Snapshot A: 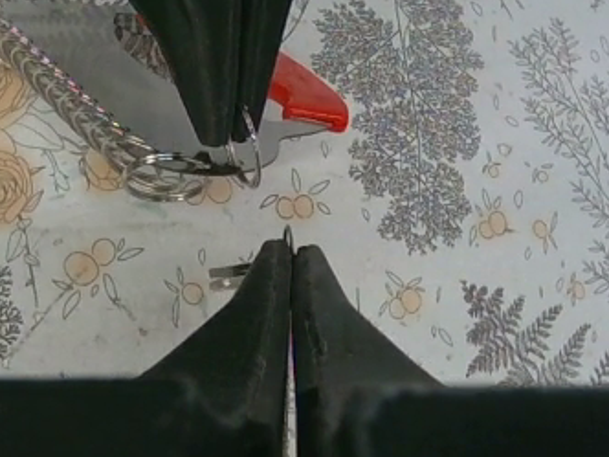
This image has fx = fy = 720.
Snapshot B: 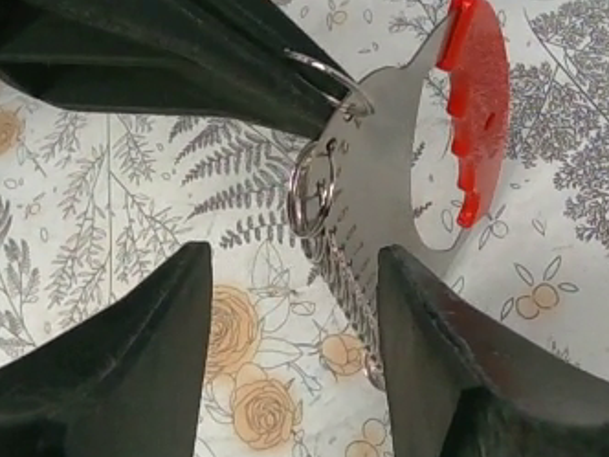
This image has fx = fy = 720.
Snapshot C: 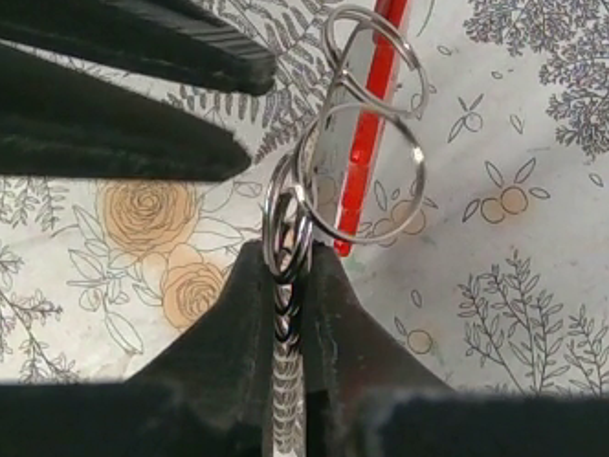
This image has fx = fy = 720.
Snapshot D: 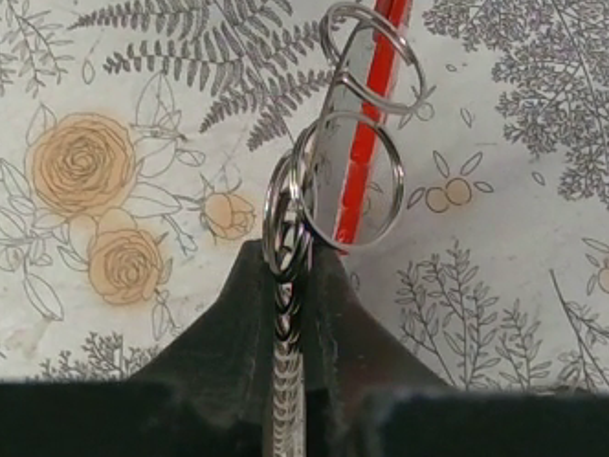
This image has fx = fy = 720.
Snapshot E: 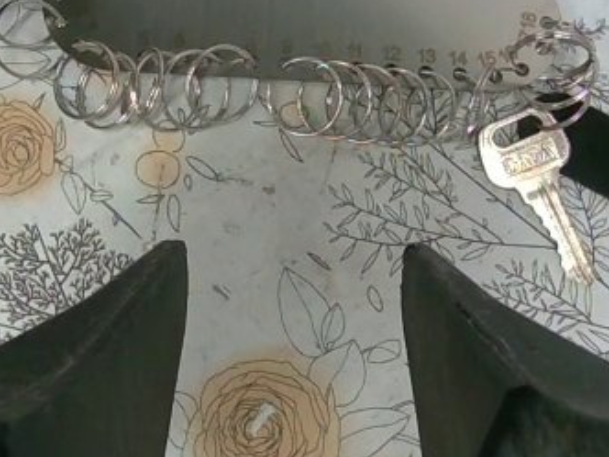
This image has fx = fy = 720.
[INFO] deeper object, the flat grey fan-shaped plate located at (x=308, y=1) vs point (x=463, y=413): flat grey fan-shaped plate located at (x=308, y=1)
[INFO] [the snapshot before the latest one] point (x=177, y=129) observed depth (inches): 10
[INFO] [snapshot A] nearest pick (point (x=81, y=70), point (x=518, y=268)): point (x=81, y=70)
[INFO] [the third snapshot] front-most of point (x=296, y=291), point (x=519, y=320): point (x=296, y=291)
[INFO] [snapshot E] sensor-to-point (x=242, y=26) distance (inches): 8
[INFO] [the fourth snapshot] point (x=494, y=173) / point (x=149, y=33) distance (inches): 5
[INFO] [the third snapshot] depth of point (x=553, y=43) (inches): 10
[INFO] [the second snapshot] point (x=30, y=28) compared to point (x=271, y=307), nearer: point (x=30, y=28)
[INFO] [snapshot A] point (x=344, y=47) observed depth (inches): 12
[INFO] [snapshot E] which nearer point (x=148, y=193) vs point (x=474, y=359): point (x=474, y=359)
